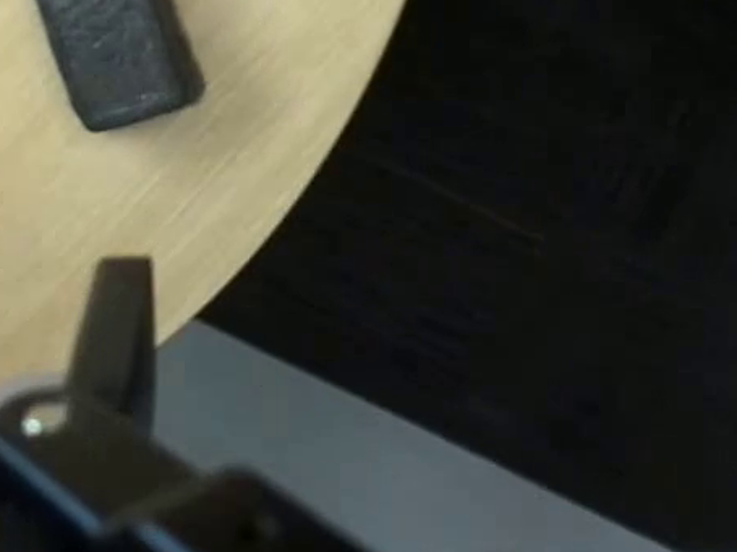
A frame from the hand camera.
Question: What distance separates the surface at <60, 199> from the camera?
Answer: Approximately 1.7 ft.

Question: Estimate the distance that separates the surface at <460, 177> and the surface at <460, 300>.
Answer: My estimate is 0.5 ft.

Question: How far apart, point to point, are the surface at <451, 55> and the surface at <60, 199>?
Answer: That's roughly 2.8 ft.

